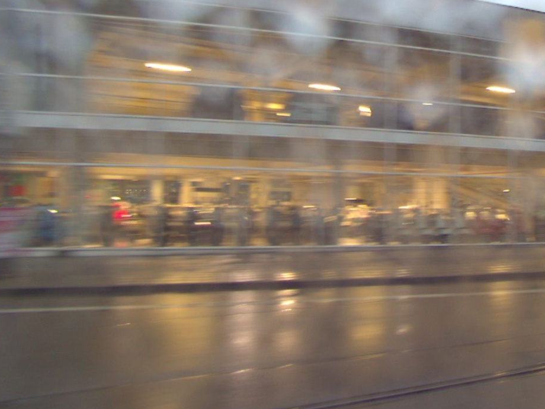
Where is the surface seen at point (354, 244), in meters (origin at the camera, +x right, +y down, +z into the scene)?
(2.25, 1.05, 15.77)

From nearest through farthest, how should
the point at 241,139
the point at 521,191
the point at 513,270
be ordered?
the point at 513,270 < the point at 241,139 < the point at 521,191

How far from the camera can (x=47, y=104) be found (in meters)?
14.9

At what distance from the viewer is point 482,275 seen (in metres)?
11.4

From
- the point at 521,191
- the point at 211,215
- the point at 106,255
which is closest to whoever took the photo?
the point at 106,255

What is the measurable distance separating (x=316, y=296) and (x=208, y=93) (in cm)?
578

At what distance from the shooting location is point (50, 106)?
1486 cm

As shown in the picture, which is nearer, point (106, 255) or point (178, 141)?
point (106, 255)

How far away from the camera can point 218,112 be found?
1526cm

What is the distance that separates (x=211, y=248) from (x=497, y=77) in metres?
13.3

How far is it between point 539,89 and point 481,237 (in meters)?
11.6

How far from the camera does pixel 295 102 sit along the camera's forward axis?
17064mm

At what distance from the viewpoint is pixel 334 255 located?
44.2 ft

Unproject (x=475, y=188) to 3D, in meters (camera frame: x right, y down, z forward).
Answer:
(10.07, -0.74, 27.83)

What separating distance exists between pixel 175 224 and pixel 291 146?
3847 mm

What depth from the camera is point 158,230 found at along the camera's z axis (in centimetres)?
1519

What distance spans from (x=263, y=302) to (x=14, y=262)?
5697mm

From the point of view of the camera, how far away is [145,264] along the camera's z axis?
1489 centimetres

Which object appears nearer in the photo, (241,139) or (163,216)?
(163,216)

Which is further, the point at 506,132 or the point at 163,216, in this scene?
the point at 506,132

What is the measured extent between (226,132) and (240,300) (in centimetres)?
423

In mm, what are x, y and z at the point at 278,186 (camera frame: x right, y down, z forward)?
(190, -449, 15433)

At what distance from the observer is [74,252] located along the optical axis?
14908mm
